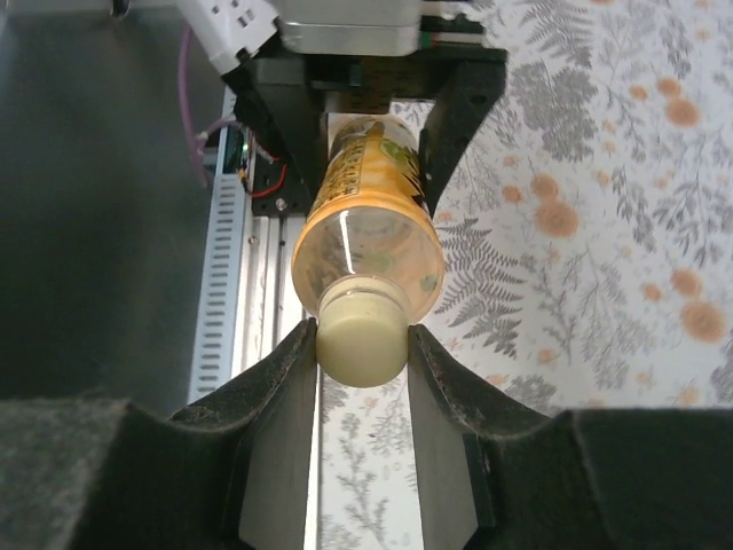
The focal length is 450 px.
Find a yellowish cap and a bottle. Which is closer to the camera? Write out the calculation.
Yellowish cap: pixel (362, 309), depth ≈ 13.4 cm
Bottle: pixel (368, 254), depth ≈ 16.3 cm
Comparison: 13.4 < 16.3
Closer to the camera: yellowish cap
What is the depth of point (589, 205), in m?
0.498
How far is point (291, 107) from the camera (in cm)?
19.8
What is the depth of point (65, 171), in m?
0.547
